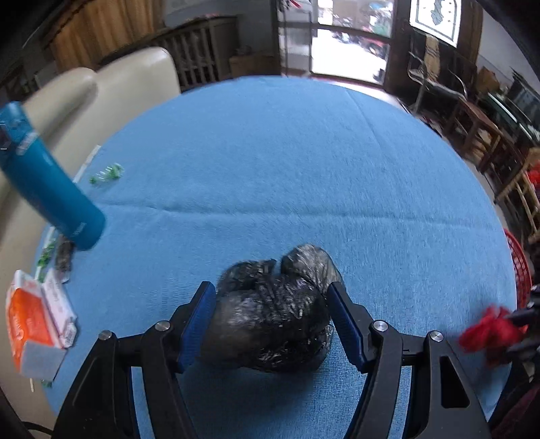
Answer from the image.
Find how much deeper the spot at 298,71 is than the spot at 302,118 in this image. (Unit: centimetres)
Answer:
116.6
what is distance of the spot at 278,286 to the camera
(Unit: centimetres)
Answer:
12.6
how far is it the spot at 358,379 to the spot at 278,286
(Unit: centimetres)
Answer:
10.4
What's the depth of the spot at 183,238 in this frame? (Unit: centimetres)
Answer:
19.6
Taking depth into account, what's the distance between the spot at 204,359 and the spot at 298,71? (Unit: centimetres)
Answer:
207.4
What's the as-the-crow-flies distance from the spot at 263,221 to the spot at 183,238? (Unit: centimetres)
Answer:
8.3
Estimate the distance from the camera to the spot at 263,221. (Unit: centimetres)
Answer:
20.0
